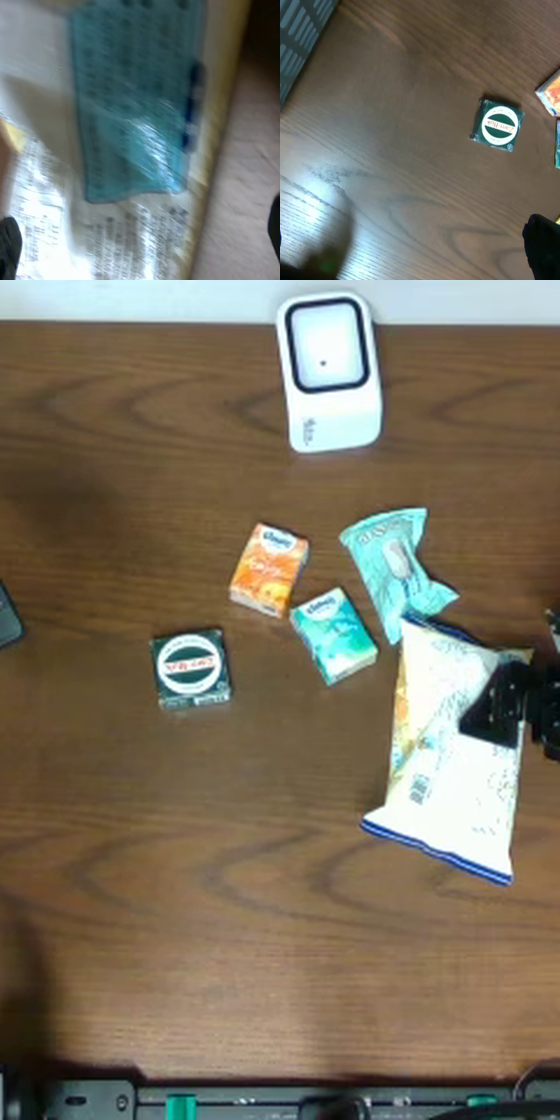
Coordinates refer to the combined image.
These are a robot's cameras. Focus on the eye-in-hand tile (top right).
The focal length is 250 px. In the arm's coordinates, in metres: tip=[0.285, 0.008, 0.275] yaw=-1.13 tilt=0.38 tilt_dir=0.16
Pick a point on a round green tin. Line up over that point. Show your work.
Round green tin: pixel (499, 123)
Where the gripper would land: (377, 145)
Gap right in the image ≈ 0.175 m
Gap up in the image ≈ 0.036 m
Image right, in the arm's axes = (cos(yaw), sin(yaw)) = (cos(-1.13), sin(-1.13)) = (0.427, -0.904)
Image up, in the arm's axes = (-sin(yaw), cos(yaw)) = (0.904, 0.427)
Move = gap right × image right + gap up × image up = 0.175 × (0.427, -0.904) + 0.036 × (0.904, 0.427) = (0.107, -0.143) m
New position = tip + move = (0.285, 0.008) + (0.107, -0.143) = (0.392, -0.135) m
Length of the move = √(0.107² + (-0.143)²) = 0.179 m
Lined up to begin with (within 0.02 m)? 0.179 ≥ 0.02, so no
